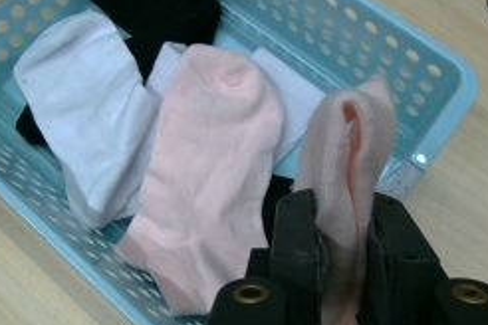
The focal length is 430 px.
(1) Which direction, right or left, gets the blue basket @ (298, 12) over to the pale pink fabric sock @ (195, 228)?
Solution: left
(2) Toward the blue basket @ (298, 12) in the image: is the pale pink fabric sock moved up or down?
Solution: up
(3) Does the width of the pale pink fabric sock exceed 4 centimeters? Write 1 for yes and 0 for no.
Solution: 1
